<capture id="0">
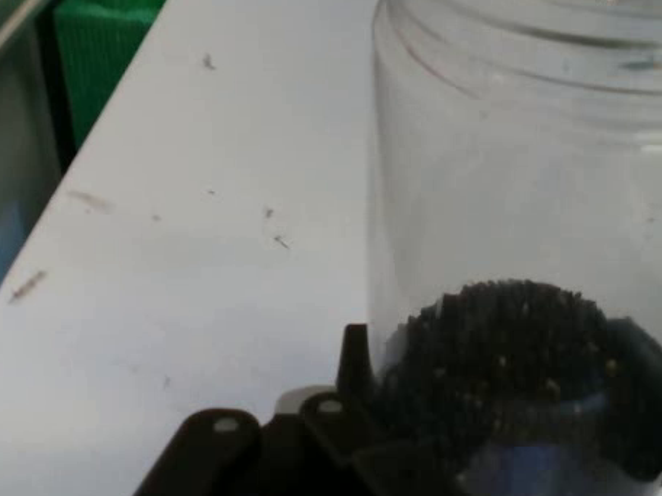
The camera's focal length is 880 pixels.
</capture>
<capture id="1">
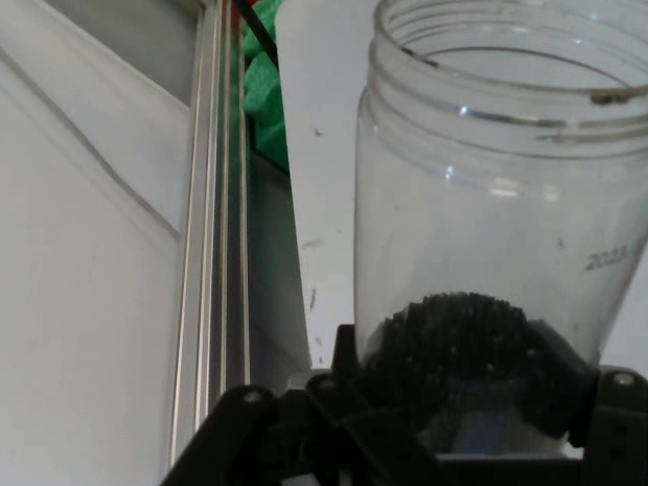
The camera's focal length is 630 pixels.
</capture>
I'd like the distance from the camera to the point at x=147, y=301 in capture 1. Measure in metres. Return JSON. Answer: {"answer_m": 0.647}
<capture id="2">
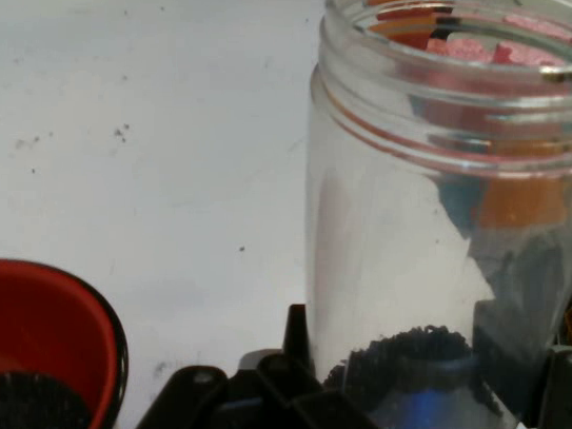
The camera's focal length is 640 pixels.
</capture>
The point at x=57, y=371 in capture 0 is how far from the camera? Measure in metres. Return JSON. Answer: {"answer_m": 0.296}
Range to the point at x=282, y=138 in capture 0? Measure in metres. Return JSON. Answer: {"answer_m": 0.409}
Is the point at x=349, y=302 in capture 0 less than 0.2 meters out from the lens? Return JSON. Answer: {"answer": false}
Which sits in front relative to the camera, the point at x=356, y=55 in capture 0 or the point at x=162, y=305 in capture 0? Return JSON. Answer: {"answer": "point at x=162, y=305 in capture 0"}
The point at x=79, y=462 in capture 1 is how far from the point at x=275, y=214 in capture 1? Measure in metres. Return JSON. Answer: {"answer_m": 0.492}
